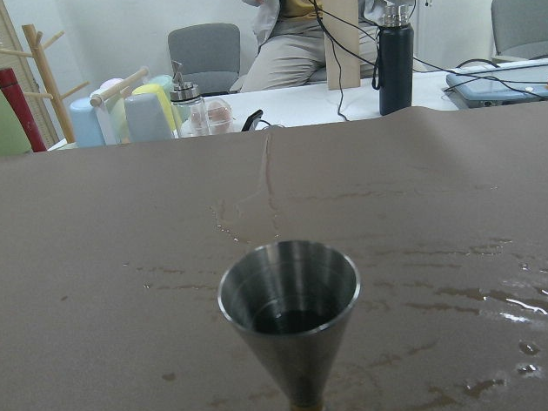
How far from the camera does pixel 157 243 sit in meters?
0.39

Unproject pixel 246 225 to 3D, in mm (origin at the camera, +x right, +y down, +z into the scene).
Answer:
(-27, 19, 392)

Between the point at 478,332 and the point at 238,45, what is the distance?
7.098 ft

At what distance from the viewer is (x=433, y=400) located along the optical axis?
214 mm

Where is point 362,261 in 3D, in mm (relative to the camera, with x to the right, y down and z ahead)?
(70, 45, 322)

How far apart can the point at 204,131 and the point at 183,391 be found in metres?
0.53

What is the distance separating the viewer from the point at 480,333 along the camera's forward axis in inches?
9.72

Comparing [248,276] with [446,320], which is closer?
[248,276]

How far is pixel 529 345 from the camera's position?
0.23 m

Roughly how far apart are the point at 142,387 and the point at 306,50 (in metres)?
1.39

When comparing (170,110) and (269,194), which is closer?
(269,194)

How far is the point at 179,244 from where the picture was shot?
0.38 metres

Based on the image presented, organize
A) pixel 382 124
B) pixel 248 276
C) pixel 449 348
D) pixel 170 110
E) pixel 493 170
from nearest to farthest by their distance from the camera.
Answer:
pixel 248 276, pixel 449 348, pixel 493 170, pixel 382 124, pixel 170 110

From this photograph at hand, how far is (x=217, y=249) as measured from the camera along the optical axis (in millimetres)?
363

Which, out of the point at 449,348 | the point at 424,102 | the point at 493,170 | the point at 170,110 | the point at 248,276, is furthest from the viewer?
the point at 424,102

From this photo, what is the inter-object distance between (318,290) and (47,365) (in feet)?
0.72

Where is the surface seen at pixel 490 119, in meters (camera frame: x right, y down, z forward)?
(0.293, -0.116, 0.547)

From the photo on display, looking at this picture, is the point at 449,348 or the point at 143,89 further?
the point at 143,89

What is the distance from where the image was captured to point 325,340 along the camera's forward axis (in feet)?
0.40

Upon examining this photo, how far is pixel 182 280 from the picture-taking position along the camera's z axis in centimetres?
33.0

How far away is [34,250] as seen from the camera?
40.3 cm

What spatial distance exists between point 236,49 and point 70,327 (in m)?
2.09

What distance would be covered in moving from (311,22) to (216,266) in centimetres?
135.8
